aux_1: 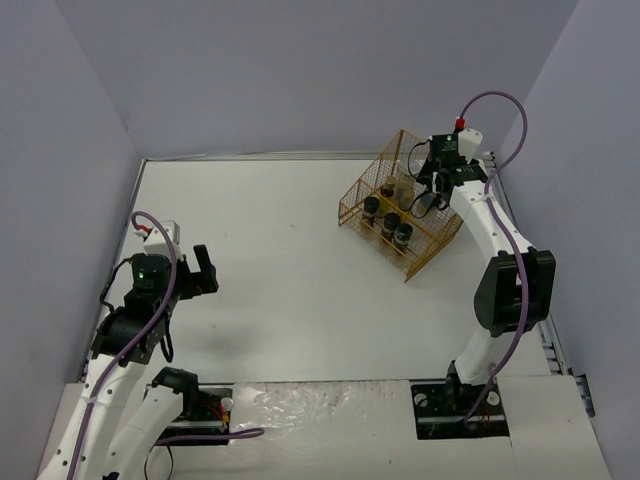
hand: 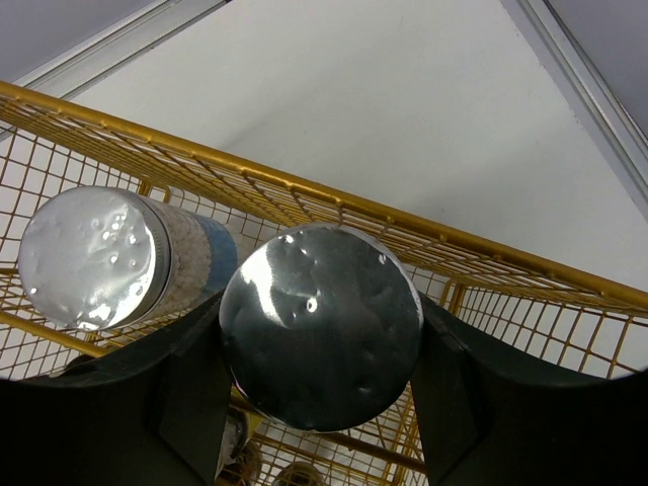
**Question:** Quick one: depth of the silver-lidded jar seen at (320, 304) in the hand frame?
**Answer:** About 106 millimeters.

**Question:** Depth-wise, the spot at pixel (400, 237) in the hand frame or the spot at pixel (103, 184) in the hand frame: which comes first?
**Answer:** The spot at pixel (400, 237) in the hand frame.

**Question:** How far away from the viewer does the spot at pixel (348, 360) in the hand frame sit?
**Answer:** About 106 millimeters.

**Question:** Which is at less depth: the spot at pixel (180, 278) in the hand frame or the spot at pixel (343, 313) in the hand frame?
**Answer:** The spot at pixel (343, 313) in the hand frame.

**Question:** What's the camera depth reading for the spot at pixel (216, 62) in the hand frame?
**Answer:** About 354 millimeters.

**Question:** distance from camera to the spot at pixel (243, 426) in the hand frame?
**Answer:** About 193 millimeters.

